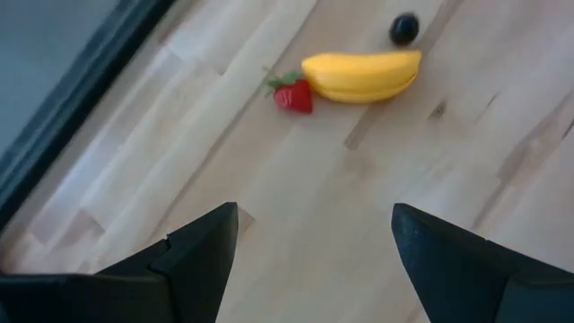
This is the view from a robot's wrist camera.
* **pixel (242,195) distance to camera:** 10.1 in
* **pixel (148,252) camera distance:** 2.6 in
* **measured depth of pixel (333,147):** 9.7 in
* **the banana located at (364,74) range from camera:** 8.7 in
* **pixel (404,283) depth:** 8.7 in
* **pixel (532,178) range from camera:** 8.5 in
